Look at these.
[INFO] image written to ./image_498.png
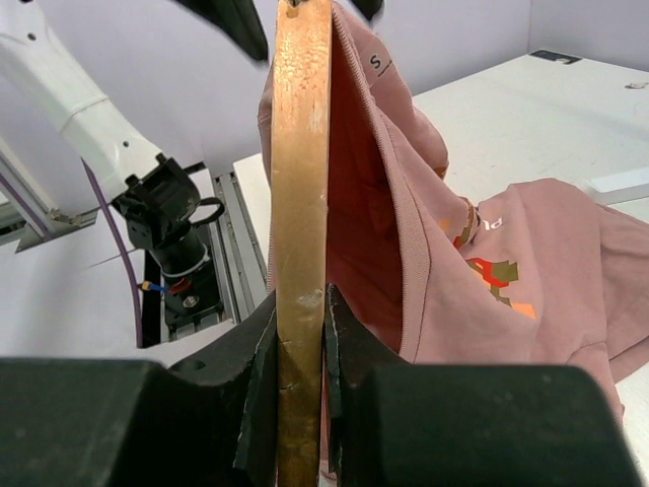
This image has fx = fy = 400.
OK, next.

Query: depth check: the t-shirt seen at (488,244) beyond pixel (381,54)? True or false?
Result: true
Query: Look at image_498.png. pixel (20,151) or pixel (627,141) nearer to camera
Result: pixel (627,141)
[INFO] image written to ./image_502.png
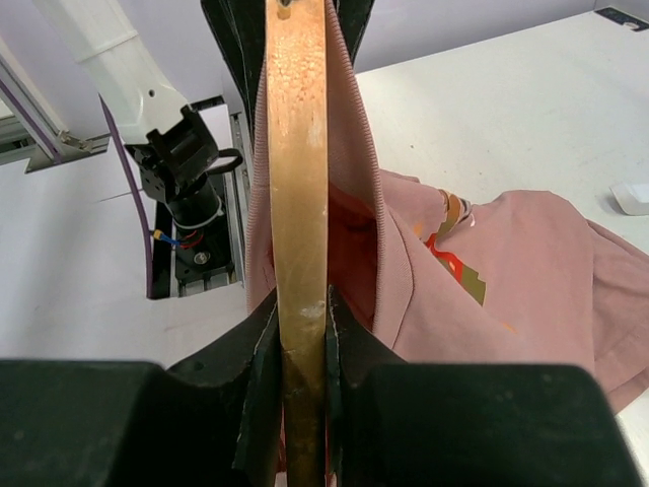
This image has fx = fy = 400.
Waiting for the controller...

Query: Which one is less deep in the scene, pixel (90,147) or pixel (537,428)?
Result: pixel (537,428)
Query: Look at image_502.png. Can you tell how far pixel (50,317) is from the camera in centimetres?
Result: 46.7cm
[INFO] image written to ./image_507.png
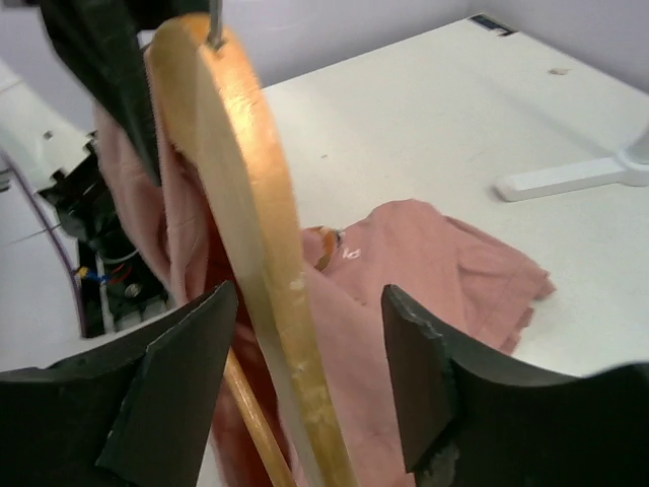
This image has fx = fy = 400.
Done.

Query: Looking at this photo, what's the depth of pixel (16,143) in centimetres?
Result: 37.7cm
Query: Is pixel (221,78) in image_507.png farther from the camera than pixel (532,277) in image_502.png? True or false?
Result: false
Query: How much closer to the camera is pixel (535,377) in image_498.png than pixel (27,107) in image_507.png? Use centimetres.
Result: 34.0cm
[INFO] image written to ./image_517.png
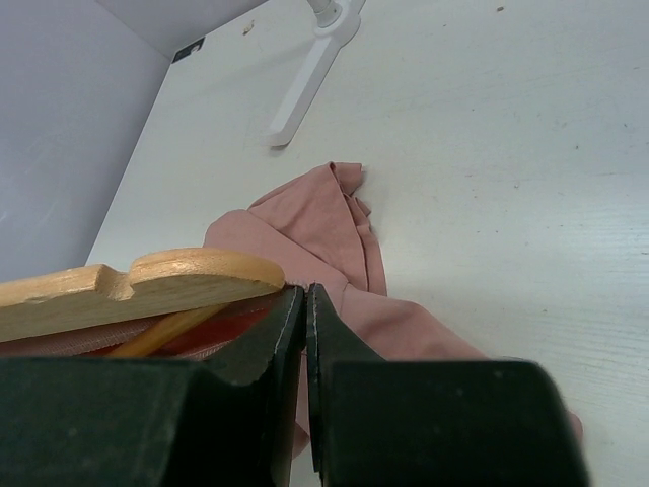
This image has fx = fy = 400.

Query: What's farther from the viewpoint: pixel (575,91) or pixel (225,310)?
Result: pixel (575,91)
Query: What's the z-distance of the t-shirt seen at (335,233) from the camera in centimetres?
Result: 36.5cm
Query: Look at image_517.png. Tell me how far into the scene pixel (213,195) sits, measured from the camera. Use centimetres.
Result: 56.0cm
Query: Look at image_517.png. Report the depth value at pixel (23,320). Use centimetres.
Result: 12.8cm
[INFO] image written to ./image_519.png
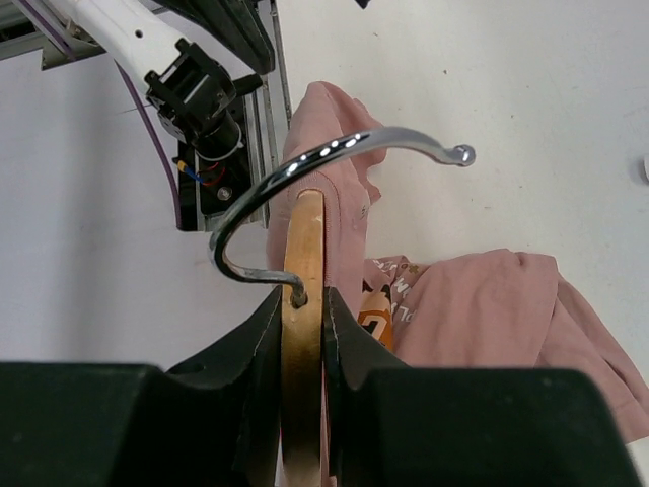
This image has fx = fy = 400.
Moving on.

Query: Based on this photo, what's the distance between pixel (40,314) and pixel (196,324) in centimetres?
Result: 22.4cm
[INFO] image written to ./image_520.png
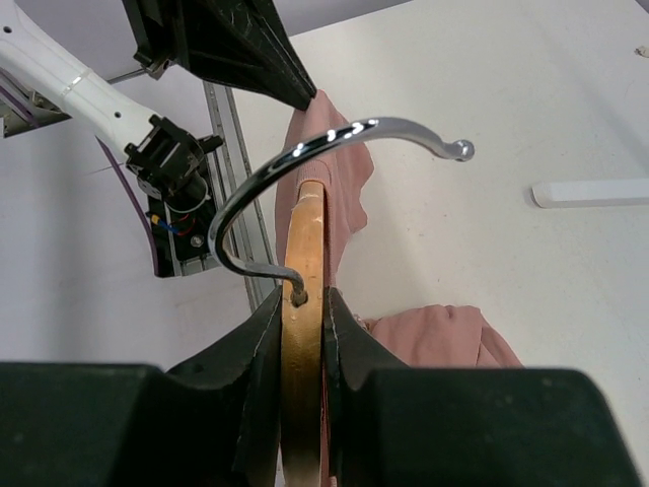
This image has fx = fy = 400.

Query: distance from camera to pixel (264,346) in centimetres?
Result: 8.9cm
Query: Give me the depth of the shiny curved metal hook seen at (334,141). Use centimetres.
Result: 8.9cm
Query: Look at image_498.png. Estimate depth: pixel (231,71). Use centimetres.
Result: 71.1cm
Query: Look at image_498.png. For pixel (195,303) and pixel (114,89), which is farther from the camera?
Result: pixel (114,89)
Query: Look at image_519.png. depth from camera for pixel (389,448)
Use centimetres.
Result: 3.0cm
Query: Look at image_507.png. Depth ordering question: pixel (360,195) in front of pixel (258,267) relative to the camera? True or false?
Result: false
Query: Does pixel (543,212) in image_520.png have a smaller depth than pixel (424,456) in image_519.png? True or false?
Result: false
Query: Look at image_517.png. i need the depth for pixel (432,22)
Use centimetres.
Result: 42.4cm
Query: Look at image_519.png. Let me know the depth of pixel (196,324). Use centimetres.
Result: 45.7cm
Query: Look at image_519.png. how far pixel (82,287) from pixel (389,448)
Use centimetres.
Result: 57.4cm
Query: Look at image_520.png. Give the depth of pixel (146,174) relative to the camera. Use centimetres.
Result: 47.3cm
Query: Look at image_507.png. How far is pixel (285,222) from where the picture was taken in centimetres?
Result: 9.8cm
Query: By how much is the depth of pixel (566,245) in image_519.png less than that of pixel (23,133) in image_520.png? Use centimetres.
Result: 29.6cm
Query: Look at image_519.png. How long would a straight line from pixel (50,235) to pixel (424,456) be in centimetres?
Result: 64.8cm
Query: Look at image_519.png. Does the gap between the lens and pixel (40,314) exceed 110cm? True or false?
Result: false
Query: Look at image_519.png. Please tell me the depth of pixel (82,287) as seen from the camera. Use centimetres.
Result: 50.7cm
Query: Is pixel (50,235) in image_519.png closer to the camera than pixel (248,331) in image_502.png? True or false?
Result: false
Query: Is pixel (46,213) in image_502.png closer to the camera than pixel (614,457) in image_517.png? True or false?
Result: false
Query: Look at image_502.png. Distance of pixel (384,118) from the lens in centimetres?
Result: 62.3cm
